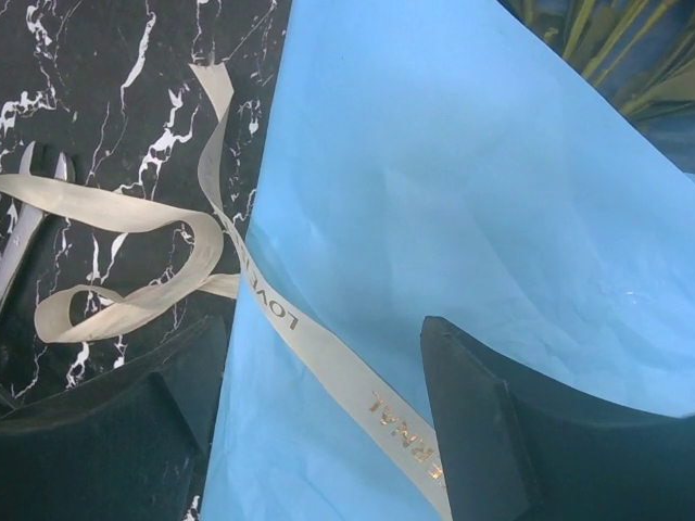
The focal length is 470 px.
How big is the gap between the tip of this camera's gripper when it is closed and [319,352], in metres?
0.075

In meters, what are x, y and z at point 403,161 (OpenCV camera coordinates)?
(0.022, -0.040, 0.189)

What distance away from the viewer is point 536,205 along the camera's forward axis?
0.177 metres

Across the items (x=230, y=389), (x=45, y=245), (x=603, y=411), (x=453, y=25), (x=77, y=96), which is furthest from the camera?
(x=45, y=245)

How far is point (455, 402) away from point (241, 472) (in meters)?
0.171

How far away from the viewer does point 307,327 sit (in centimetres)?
21.8

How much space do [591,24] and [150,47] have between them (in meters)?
0.240

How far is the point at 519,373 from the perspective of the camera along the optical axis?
0.094m

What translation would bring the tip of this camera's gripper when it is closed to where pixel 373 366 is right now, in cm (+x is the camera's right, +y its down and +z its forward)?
(2.5, 2.8, 6.1)

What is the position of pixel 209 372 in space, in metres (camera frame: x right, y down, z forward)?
(-0.037, 0.030, 0.125)

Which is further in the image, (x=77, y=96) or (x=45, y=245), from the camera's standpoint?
(x=45, y=245)

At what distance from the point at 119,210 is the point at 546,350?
265 millimetres

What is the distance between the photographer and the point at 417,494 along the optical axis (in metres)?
0.209

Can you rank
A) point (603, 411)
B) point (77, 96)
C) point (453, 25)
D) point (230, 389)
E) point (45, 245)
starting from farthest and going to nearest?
point (45, 245)
point (77, 96)
point (230, 389)
point (453, 25)
point (603, 411)

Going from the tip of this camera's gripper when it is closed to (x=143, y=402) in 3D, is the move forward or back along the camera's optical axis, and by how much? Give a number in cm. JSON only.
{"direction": "back", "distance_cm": 6.7}

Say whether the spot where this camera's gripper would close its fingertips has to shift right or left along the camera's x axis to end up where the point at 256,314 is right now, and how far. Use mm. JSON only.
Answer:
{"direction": "left", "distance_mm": 32}

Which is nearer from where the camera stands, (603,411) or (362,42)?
(603,411)

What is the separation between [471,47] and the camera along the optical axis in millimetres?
175

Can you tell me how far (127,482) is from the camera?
0.074 metres

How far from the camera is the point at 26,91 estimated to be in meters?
0.322

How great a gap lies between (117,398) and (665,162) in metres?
0.179

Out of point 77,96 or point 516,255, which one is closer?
point 516,255

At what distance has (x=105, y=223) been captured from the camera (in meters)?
0.309

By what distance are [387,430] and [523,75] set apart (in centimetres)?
15.6

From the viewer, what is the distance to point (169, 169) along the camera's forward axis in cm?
28.9

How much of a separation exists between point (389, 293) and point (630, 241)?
90 millimetres

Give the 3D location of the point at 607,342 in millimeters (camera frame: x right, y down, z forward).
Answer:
(97, 31, 178)
